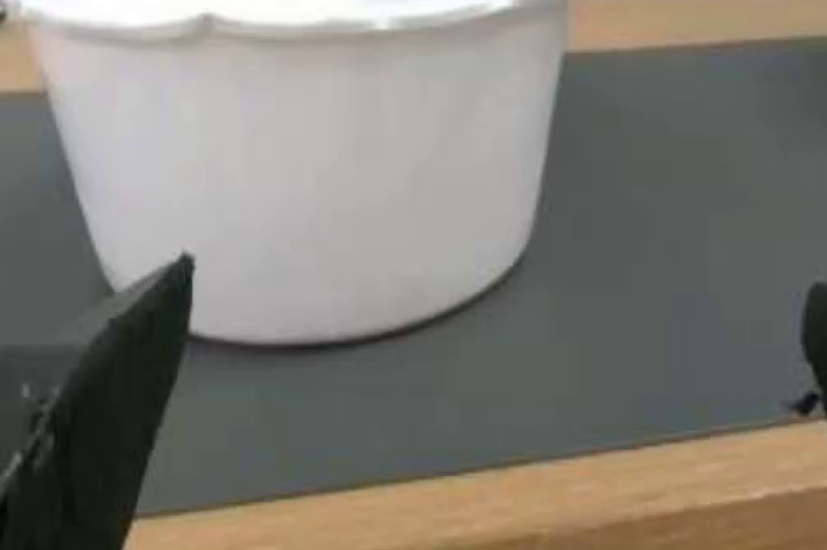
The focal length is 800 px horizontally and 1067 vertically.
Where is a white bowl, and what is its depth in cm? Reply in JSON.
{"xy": [304, 102], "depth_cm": 24.2}
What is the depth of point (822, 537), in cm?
24.6
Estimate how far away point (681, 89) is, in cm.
52.5
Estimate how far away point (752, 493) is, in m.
0.237
